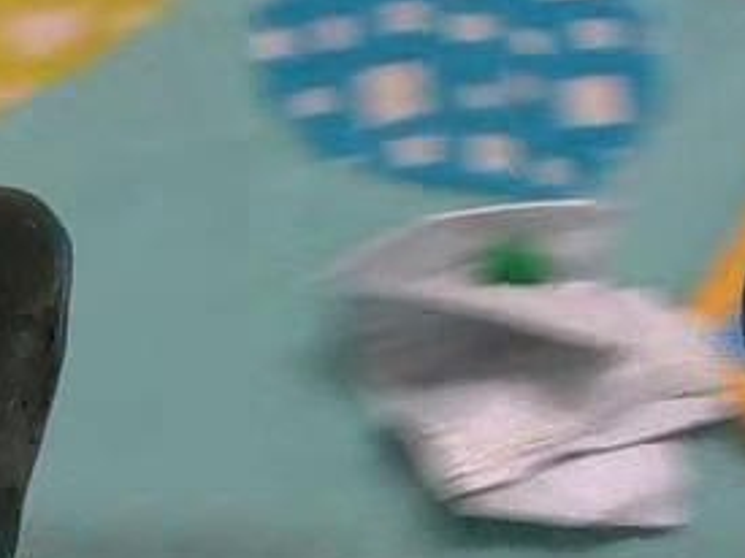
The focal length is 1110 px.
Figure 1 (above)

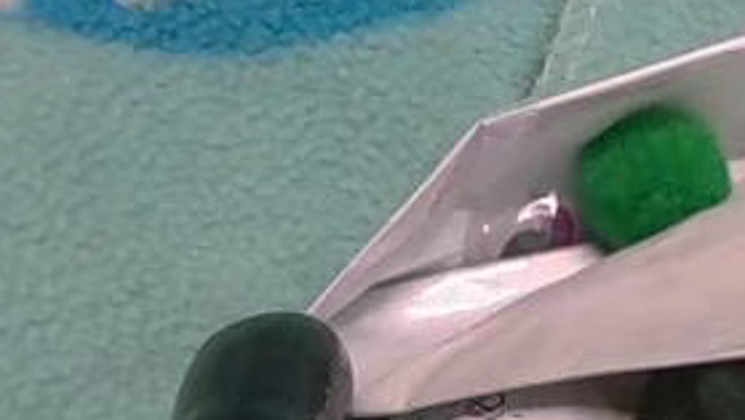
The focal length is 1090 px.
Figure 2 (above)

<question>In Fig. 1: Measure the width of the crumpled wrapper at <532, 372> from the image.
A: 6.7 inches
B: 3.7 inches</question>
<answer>B: 3.7 inches</answer>
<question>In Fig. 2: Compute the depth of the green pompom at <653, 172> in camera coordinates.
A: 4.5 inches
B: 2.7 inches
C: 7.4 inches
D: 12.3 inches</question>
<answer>A: 4.5 inches</answer>
